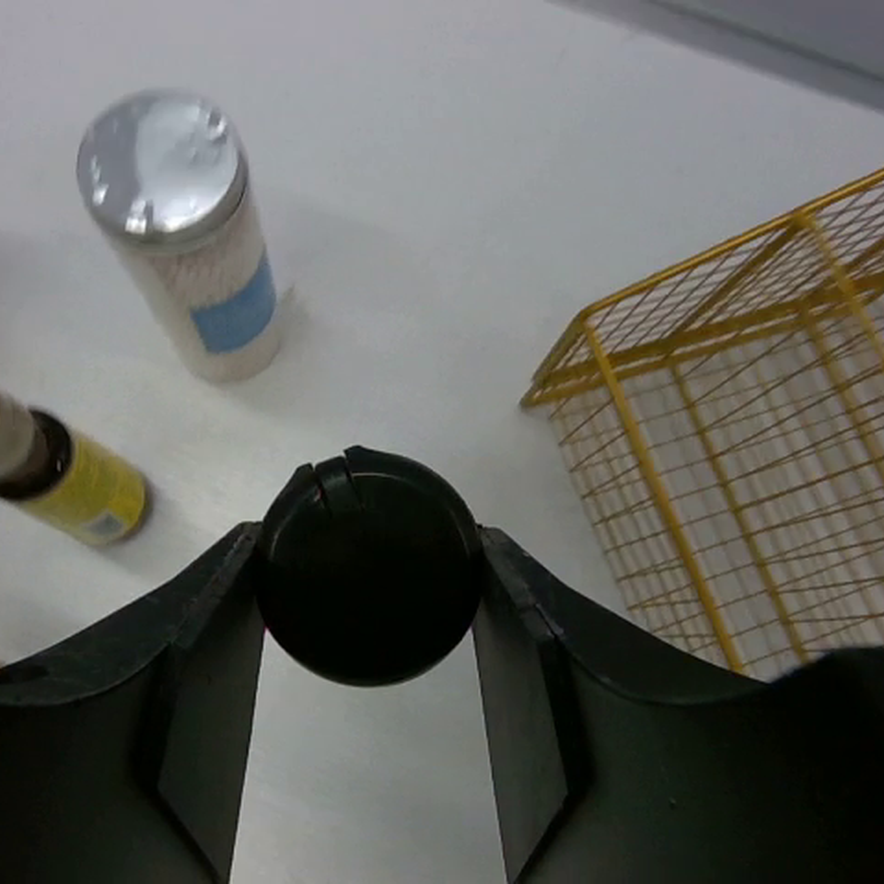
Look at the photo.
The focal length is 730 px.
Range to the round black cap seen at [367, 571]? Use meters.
0.131 meters
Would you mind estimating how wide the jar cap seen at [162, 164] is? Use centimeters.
5.9 centimeters
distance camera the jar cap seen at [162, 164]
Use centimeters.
24.9 centimeters
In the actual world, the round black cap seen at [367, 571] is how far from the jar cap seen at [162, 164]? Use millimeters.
181 millimeters
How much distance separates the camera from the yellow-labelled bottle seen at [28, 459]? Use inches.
9.7 inches
